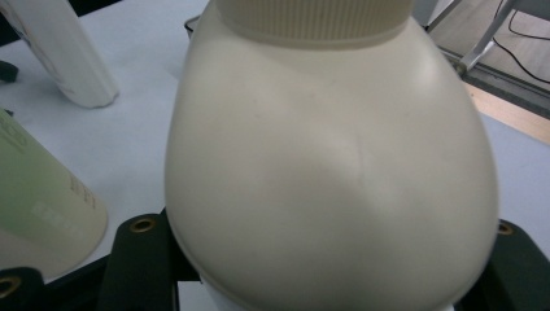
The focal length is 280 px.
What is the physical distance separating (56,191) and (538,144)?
466 millimetres

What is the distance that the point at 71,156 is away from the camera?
0.299 metres

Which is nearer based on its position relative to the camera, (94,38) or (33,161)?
(33,161)

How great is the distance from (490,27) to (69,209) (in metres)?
1.740

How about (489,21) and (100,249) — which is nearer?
(100,249)

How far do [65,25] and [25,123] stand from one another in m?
0.138

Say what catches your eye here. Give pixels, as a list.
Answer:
- cream bottle [324,161]

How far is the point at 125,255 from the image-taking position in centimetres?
6.7

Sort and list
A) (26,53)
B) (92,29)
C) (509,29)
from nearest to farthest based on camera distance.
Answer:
(26,53)
(92,29)
(509,29)

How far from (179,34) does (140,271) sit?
0.442 m

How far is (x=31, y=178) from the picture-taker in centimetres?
17.3

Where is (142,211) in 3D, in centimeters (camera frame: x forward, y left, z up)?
(26.3, 12.4, -5.3)

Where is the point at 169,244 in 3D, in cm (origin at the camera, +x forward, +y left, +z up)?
(7.2, 2.7, -2.3)

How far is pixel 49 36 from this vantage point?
26.7 cm

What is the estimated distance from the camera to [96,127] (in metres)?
0.323

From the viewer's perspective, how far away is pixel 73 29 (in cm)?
27.6

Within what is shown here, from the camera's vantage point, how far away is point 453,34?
5.129 feet

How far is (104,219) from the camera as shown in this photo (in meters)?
0.252
